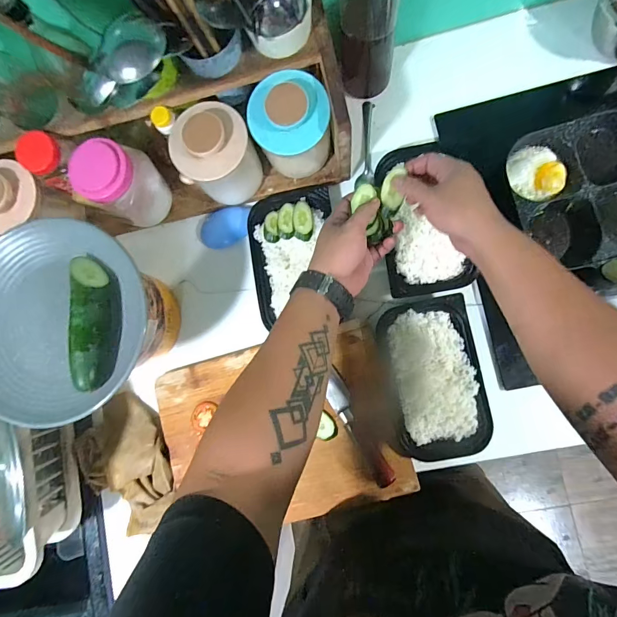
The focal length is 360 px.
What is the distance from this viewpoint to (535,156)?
0.54 metres

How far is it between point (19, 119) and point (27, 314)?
276 mm

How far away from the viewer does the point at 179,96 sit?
0.48 metres

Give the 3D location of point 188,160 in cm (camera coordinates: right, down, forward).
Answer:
(-15.8, -19.6, 48.3)

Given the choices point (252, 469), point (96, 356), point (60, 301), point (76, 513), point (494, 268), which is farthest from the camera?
point (76, 513)

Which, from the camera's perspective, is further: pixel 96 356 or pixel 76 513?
pixel 76 513

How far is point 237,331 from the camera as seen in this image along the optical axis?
62.2cm

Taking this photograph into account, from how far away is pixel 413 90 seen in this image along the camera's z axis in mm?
595

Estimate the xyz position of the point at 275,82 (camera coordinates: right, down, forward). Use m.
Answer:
(-0.042, -0.290, 0.468)

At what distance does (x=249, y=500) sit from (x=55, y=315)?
364 mm

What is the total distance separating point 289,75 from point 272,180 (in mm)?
158

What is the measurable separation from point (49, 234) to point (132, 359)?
0.19 metres

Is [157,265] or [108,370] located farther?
[157,265]

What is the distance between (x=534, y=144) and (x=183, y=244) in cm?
56.5

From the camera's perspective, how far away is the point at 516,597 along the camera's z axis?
0.834ft

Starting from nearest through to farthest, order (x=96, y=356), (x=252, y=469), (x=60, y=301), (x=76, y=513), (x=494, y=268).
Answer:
(x=252, y=469) < (x=494, y=268) < (x=96, y=356) < (x=60, y=301) < (x=76, y=513)

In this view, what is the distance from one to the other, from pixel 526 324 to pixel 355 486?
0.32 m

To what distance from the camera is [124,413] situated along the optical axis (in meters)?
0.59

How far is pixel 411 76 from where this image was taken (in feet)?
1.96

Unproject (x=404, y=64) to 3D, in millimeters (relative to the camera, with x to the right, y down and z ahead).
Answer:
(157, -402, 600)

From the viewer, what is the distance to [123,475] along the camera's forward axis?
57.4cm

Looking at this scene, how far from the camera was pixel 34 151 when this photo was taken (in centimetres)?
49.9
